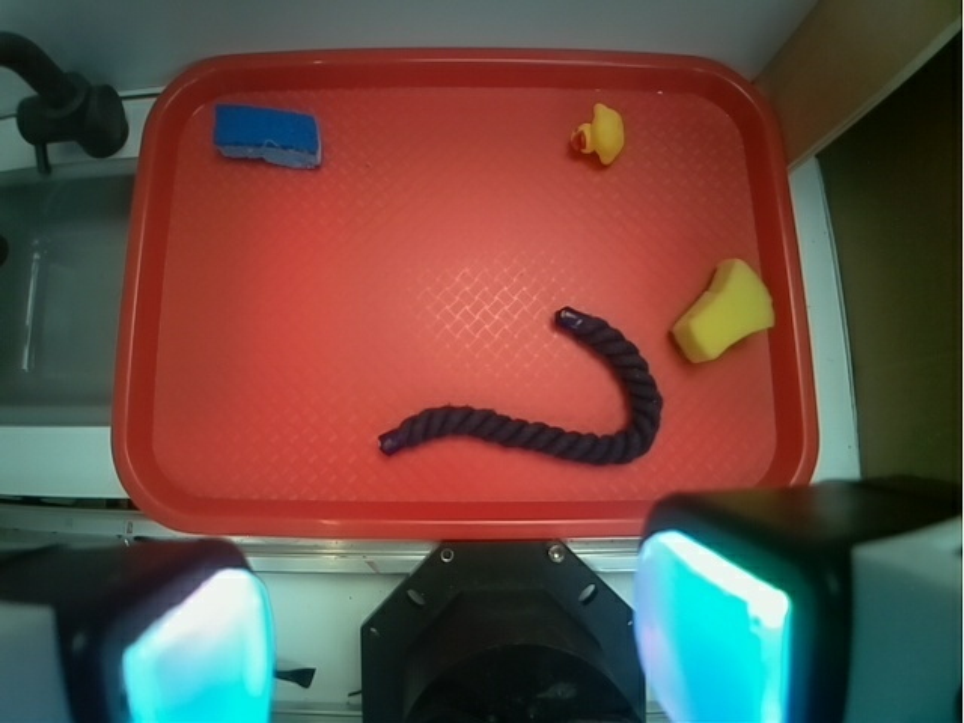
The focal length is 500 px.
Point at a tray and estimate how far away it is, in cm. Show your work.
Location: (306, 308)
Endpoints: (124, 294), (802, 294)
Span in pixels = 802 − 124 = 678 px
Physical span ≈ 41.1 cm
Distance = focal length × physical span / span in pixels = 500 × 41.1 / 678 = 30.3 cm
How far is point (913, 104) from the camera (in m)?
0.252
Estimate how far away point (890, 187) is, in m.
0.277
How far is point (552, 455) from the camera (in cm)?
29.0
